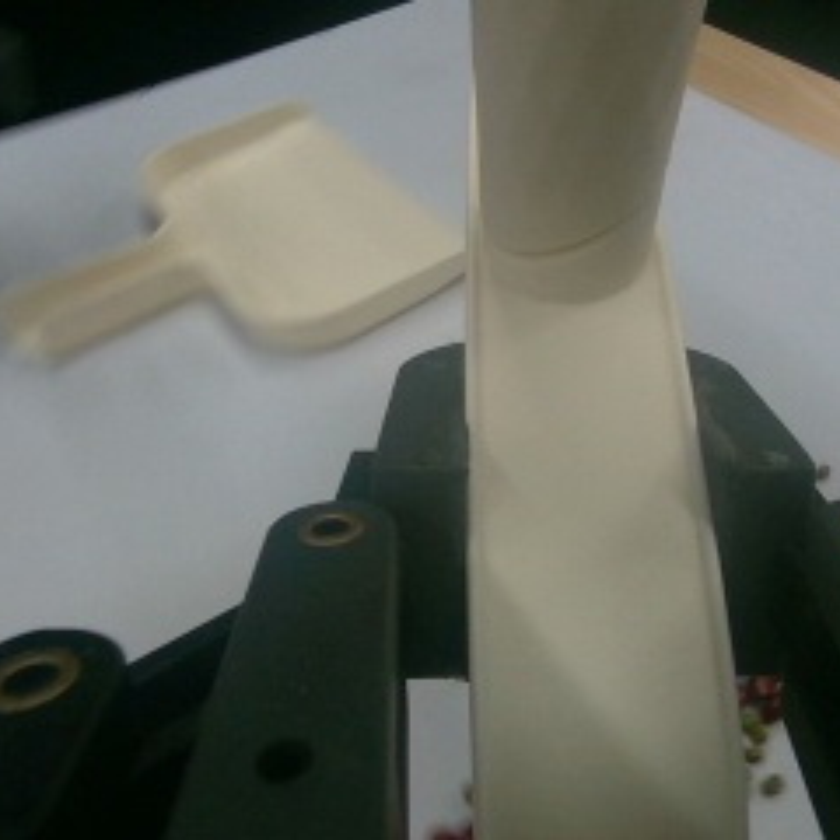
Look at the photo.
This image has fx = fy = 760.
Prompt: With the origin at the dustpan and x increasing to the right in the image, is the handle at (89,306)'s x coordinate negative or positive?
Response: negative

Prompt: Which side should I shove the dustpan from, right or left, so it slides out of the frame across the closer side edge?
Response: right

